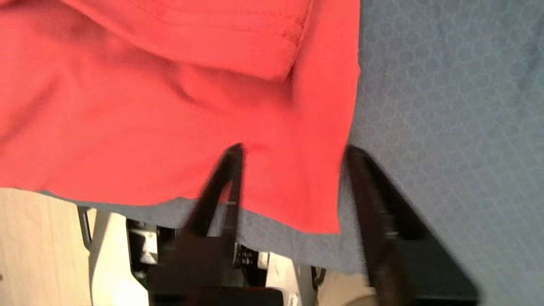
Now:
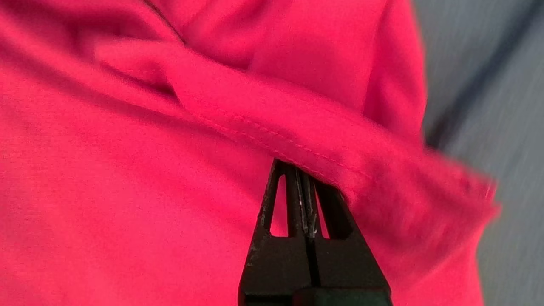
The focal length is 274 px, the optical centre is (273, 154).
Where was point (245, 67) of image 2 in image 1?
out of view
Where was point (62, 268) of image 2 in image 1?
out of view
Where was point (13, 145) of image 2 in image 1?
out of view
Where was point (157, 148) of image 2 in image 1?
out of view
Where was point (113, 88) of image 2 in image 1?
out of view
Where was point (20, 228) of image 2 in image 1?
out of view
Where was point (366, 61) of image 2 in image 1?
out of view
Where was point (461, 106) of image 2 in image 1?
out of view
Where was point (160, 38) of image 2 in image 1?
out of view
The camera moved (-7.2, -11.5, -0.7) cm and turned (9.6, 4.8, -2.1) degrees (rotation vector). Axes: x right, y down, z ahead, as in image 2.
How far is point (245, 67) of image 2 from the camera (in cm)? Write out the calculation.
Match in image 1: out of view, so can't triangulate
Estimated depth ≈ 11.4 cm
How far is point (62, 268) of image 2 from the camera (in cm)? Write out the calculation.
Match in image 1: out of view, so can't triangulate
Estimated depth ≈ 14.2 cm
